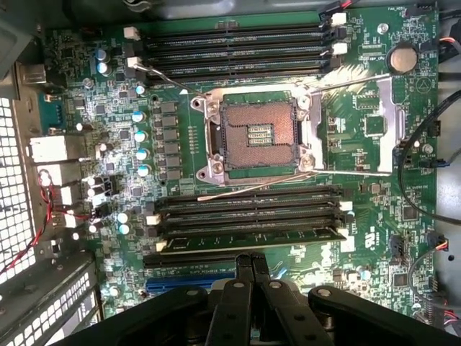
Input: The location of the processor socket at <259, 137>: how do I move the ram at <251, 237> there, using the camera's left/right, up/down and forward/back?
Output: right by 0.006 m, then up by 0.078 m, then forward by 0.003 m
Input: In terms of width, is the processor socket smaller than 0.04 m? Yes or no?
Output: no
